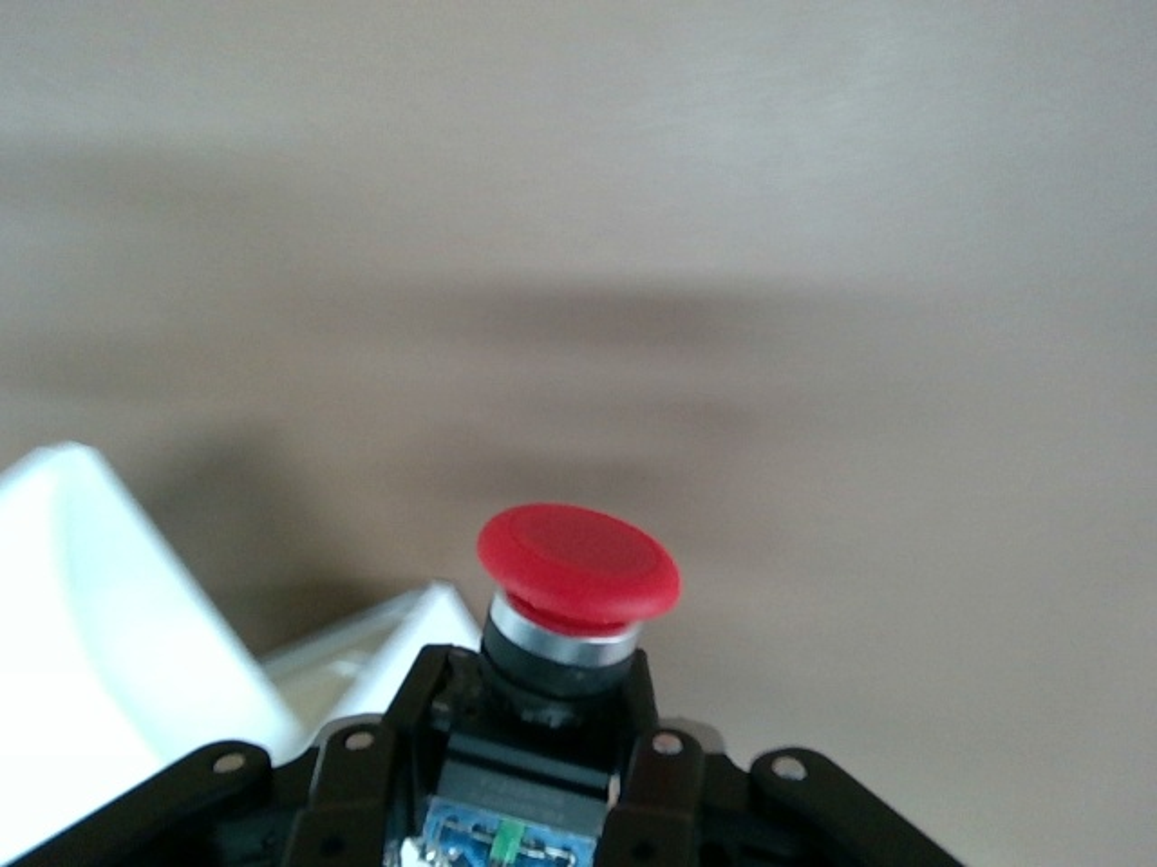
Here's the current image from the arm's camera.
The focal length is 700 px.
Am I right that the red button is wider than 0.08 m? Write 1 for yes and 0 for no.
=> 0
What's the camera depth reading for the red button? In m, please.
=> In this image, the depth of the red button is roughly 0.12 m.
